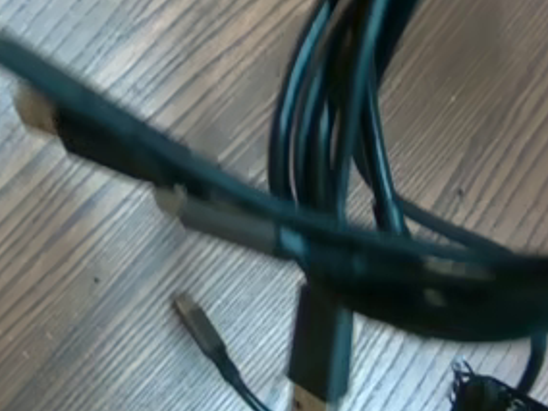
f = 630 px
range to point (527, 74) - 35.3 centimeters
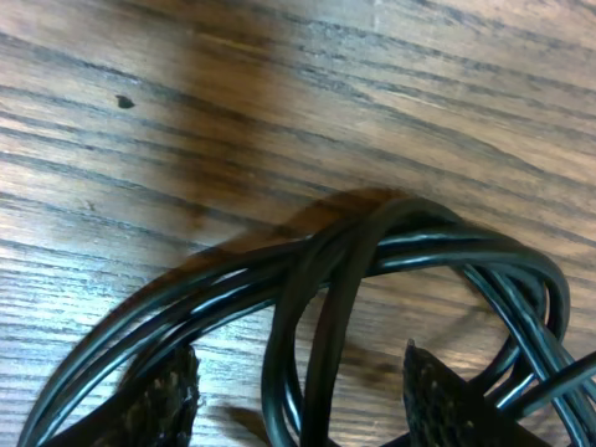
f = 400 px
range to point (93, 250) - 9.2 centimeters
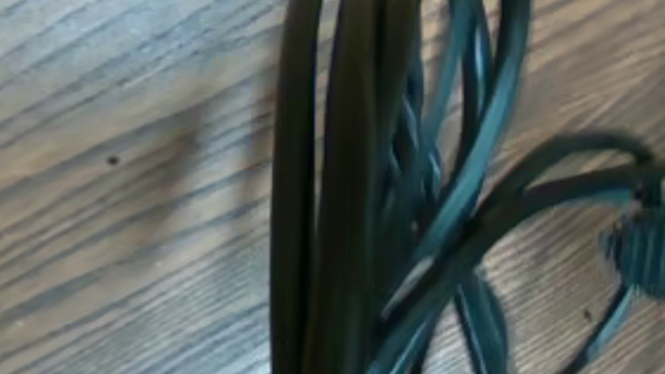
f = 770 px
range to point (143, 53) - 21.2 centimeters
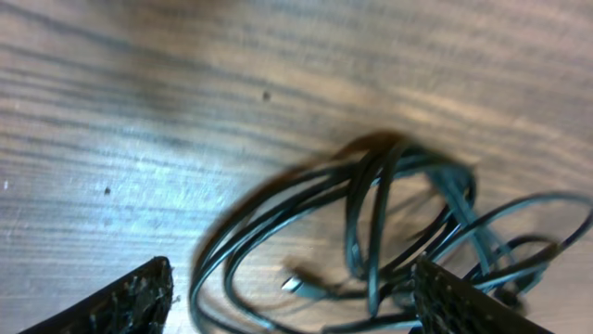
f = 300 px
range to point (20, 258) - 12.6 centimeters
